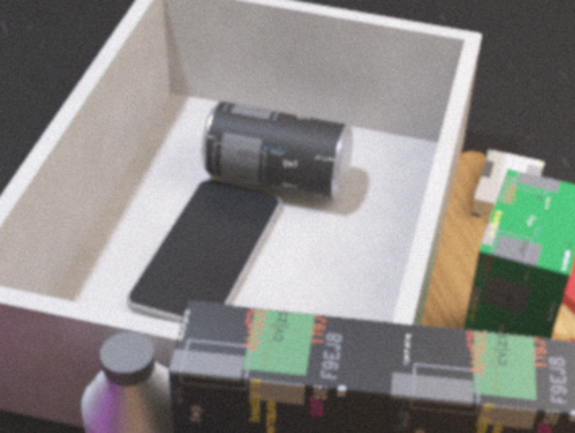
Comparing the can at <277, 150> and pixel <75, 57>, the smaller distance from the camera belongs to the can at <277, 150>.
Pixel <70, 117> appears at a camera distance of 32 inches.
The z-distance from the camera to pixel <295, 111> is 40 inches.
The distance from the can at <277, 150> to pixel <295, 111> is 5 inches.
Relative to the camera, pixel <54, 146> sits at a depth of 31 inches.
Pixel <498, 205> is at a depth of 28 inches.
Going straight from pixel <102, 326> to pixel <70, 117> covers 8 inches.
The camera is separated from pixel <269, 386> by 21 inches.
